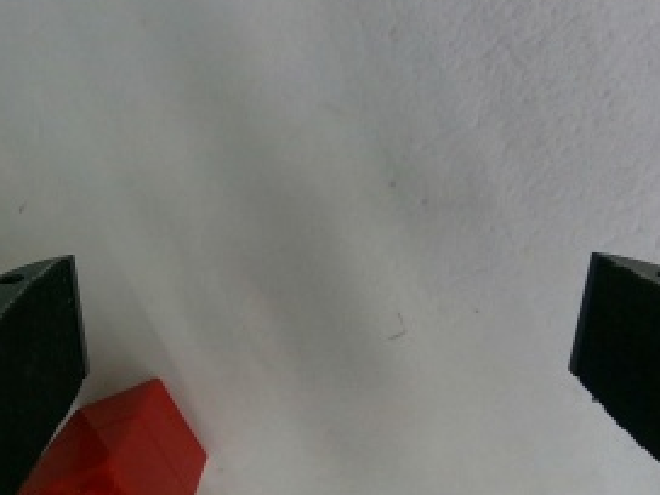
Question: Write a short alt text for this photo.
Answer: A red block sits at the lower left on a pale surface, with two dark gripper jaws at the sides.

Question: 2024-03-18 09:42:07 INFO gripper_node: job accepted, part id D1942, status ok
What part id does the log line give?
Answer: The log line gives the part id D1942.

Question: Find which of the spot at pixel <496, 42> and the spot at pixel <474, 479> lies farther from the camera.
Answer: spot at pixel <474, 479>

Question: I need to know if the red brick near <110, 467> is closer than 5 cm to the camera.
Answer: Nope.

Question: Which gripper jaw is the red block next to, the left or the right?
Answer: The red block is next to the left jaw.

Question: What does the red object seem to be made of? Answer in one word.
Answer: Plastic

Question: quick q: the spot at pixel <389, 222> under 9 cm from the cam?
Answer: Nope.

